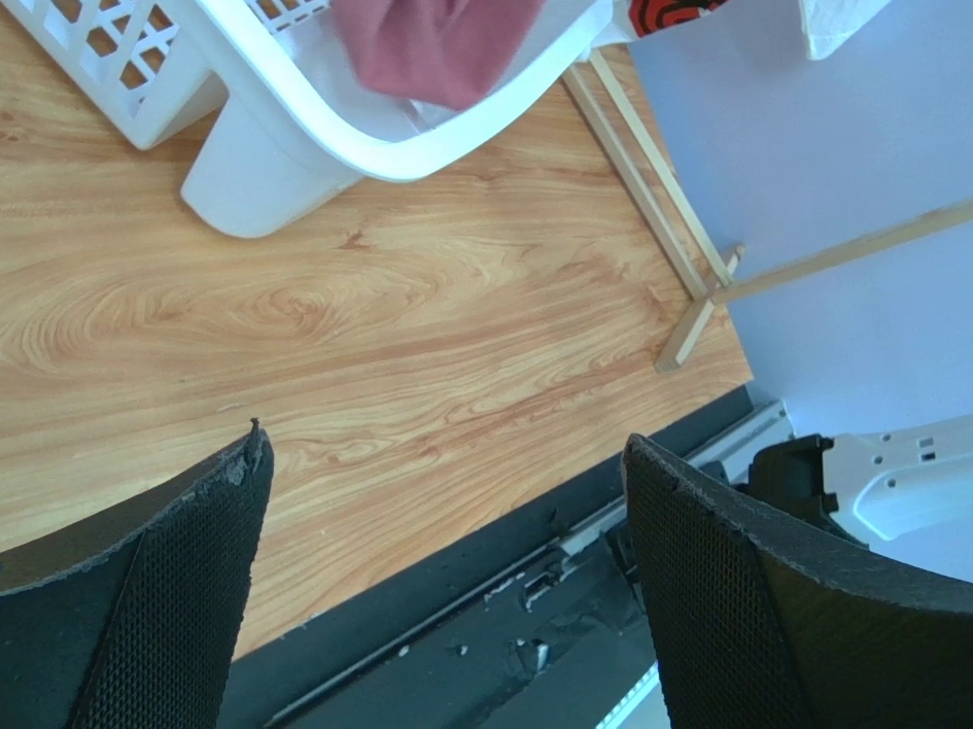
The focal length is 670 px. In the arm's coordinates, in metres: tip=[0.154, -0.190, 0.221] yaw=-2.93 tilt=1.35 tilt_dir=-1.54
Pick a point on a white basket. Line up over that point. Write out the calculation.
White basket: at (305, 112)
Spot straight below the gripper: (144, 549)
Offset right in the image ≈ -0.014 m (measured in the arm's xy plane; from this camera angle, the point appears right of the landing spot)
Offset up in the image ≈ 0.140 m
Image right, in the arm's axes = (cos(yaw), sin(yaw)) = (cos(-2.93), sin(-2.93)) = (-0.978, -0.210)
Image up, in the arm's axes = (-sin(yaw), cos(yaw)) = (0.210, -0.978)
Move = offset right × image right + offset up × image up = -0.014 × (-0.978, -0.210) + 0.140 × (0.210, -0.978) = (0.043, -0.134) m
Target = tip + move = (0.154, -0.190) + (0.043, -0.134) = (0.197, -0.324) m
Length of the move = √(0.043² + (-0.134)²) = 0.141 m
Already lined up (within 0.02 m)? 0.141 ≥ 0.02, so no
